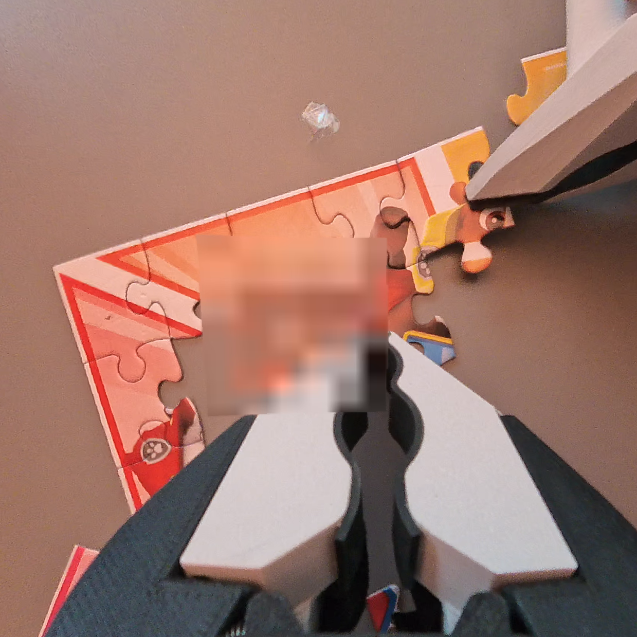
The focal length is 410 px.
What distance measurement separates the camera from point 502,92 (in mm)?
163

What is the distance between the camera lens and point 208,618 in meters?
0.06

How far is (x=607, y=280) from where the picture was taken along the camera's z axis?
14.5 cm

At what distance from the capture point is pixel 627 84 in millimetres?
97

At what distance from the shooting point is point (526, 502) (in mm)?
65

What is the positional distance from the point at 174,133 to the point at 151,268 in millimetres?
51

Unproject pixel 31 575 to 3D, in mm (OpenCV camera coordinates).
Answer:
(-103, 96, 156)

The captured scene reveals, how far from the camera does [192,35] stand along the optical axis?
0.18m

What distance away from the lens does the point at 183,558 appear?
0.210ft

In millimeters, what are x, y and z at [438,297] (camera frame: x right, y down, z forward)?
(46, -6, 153)

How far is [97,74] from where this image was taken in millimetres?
184

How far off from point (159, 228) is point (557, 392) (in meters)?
0.16

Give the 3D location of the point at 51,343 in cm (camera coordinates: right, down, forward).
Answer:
(-9.5, 1.3, 17.0)

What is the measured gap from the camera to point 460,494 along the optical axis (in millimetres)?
68
